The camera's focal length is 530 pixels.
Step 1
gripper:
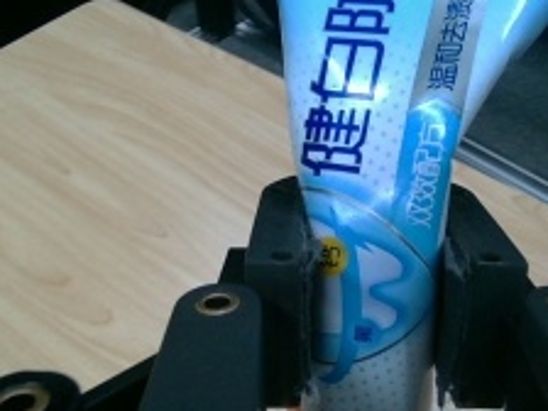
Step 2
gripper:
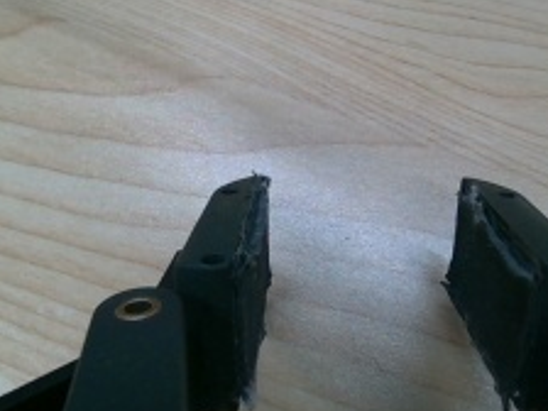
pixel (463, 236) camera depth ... 0.10 m.
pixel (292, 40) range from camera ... 0.15 m.
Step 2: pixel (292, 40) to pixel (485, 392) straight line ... 0.10 m.
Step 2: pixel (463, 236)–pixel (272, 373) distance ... 0.05 m.
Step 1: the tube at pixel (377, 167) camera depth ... 0.08 m.
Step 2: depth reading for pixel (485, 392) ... 0.10 m.
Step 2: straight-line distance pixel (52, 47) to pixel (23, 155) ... 0.04 m.
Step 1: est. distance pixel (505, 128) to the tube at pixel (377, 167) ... 1.35 m.
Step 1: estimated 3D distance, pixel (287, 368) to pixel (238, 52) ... 1.45 m.
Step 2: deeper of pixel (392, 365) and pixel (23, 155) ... Pixel (23, 155).
